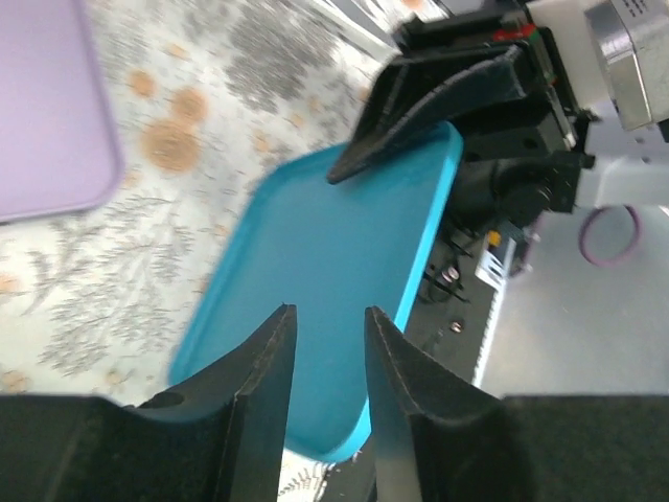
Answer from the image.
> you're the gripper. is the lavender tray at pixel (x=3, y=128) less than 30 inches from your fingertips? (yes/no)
yes
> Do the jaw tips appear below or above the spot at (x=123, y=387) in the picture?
above
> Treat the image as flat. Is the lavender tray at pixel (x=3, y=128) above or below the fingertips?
above
